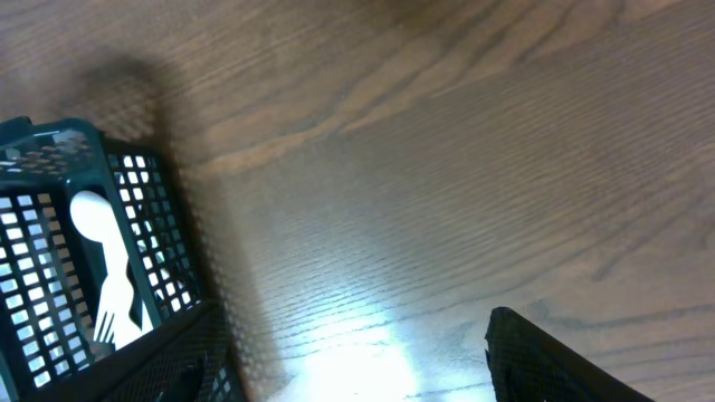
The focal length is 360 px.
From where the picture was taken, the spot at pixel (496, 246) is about 28.8 centimetres away.
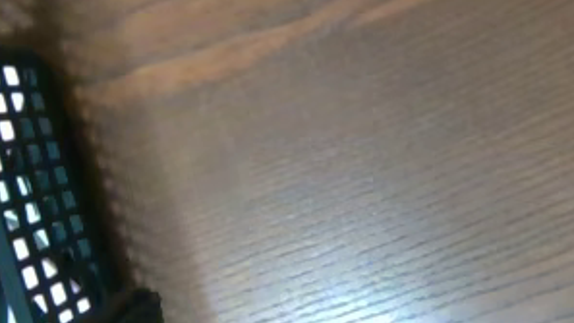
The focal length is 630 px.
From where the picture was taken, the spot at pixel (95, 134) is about 33.6 centimetres away.
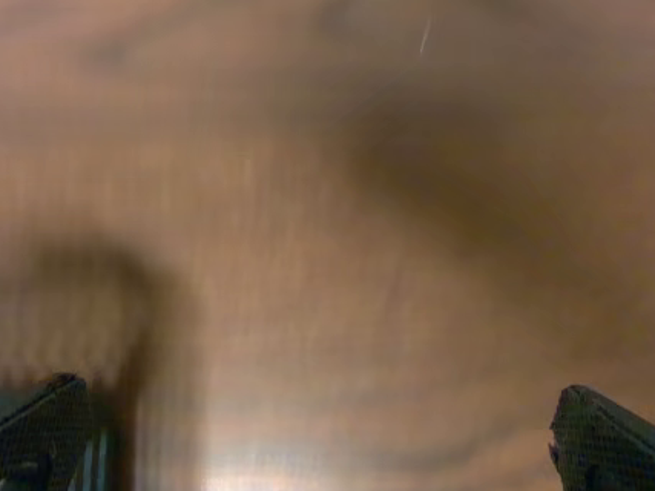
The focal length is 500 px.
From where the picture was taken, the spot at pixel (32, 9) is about 28.8 centimetres away.
